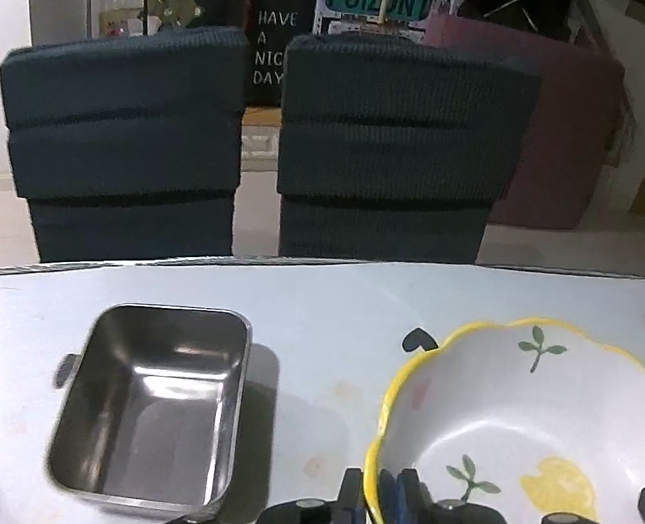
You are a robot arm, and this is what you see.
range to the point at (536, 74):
72.3 centimeters
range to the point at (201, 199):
81.0 centimeters
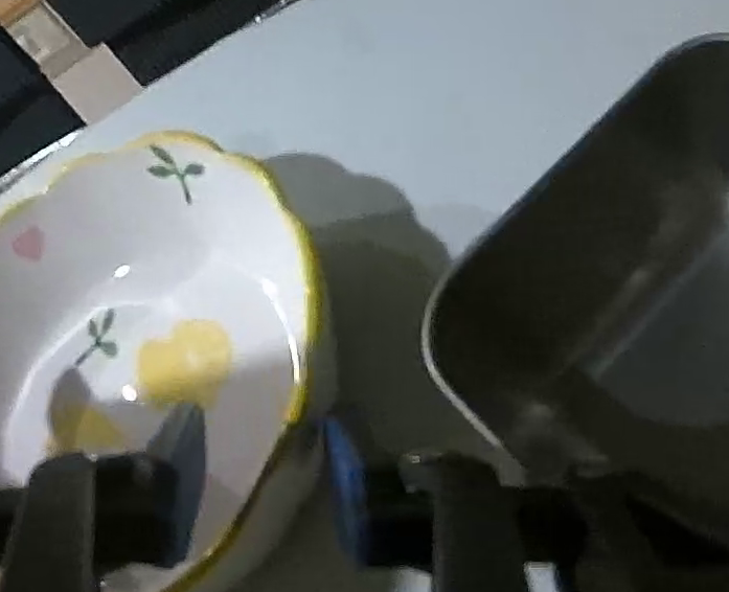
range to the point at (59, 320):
22.3 centimeters
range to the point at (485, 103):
25.4 centimeters
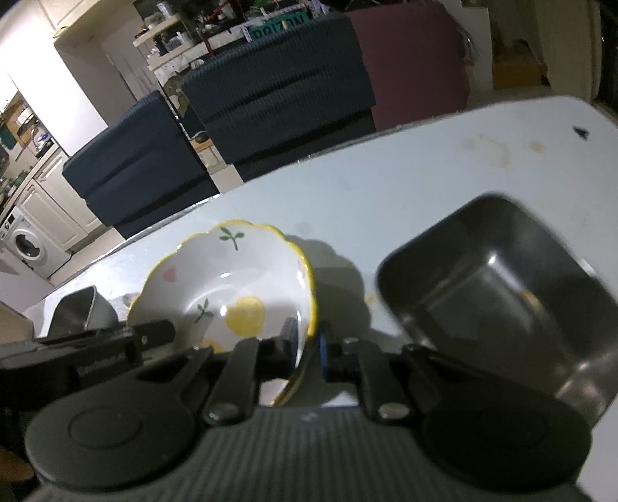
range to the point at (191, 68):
135.0 centimeters
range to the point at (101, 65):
124.5 centimeters
